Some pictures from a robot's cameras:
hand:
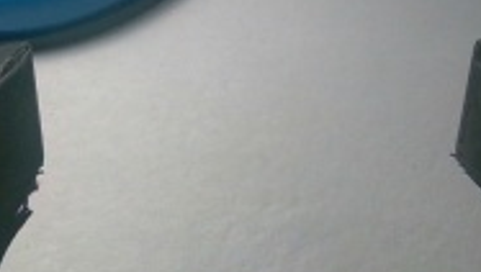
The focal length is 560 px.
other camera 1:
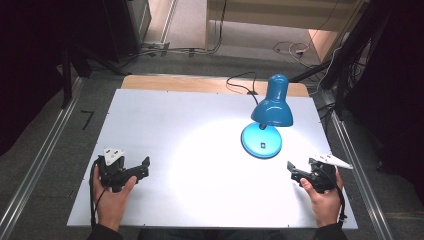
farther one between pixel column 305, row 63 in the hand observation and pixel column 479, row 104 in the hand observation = Pixel column 305, row 63 in the hand observation
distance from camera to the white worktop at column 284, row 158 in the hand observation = 14.6 cm
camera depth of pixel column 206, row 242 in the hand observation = 13.7 cm
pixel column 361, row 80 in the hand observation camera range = 15.6 cm
